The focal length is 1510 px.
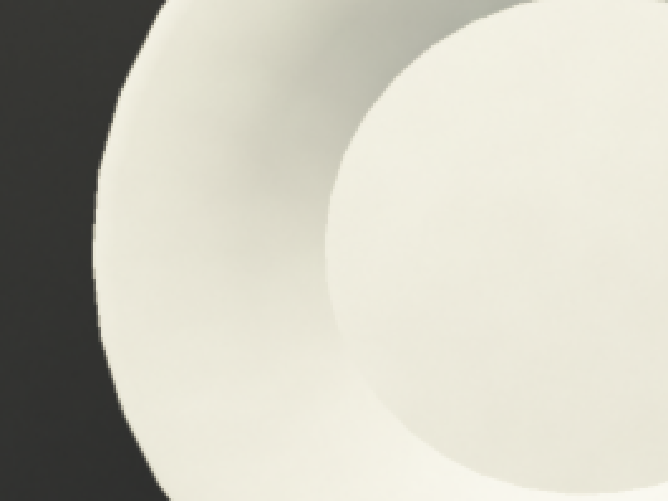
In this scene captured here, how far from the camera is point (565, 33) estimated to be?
217mm

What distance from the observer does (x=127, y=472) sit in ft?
0.826

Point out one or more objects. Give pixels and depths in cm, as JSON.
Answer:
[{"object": "plate", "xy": [601, 237], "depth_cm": 22.6}]

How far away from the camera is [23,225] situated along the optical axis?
239 millimetres

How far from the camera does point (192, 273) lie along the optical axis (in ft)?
0.737

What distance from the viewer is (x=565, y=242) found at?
0.745 ft
